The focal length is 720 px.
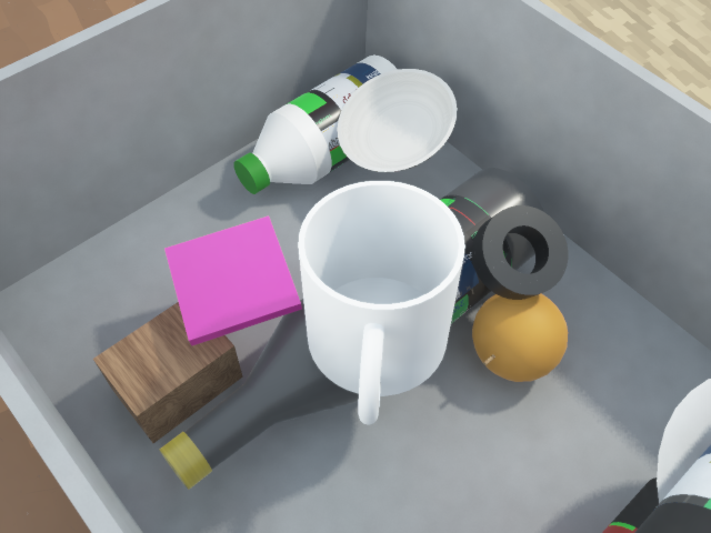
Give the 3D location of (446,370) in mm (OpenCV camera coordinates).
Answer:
(65, 74, 515)

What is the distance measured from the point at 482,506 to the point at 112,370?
252mm

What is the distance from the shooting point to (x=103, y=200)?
55.1cm

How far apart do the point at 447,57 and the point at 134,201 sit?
27.4 centimetres

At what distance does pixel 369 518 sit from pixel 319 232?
0.190 metres

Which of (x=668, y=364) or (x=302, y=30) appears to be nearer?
(x=668, y=364)

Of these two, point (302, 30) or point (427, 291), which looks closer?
point (427, 291)

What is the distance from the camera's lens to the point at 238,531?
0.450 meters

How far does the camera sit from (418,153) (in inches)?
21.53

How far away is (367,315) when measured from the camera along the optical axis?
349mm

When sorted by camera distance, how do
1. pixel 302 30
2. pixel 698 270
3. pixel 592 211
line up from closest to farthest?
pixel 698 270
pixel 592 211
pixel 302 30

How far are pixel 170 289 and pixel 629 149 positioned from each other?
13.50 inches

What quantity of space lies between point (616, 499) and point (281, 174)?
0.333 metres

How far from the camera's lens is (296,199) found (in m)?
0.596

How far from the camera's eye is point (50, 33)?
0.704 metres

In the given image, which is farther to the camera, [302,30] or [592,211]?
[302,30]

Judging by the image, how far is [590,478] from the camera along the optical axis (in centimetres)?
47.5

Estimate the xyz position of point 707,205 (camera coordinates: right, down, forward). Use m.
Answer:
(0.224, -0.039, 0.459)

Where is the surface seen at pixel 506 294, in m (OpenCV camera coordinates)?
(0.097, 0.018, 0.466)

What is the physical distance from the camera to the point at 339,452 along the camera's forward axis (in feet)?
1.573

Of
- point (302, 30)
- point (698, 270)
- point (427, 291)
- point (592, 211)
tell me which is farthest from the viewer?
point (302, 30)

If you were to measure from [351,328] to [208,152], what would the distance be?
294 mm

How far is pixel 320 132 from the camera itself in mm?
559
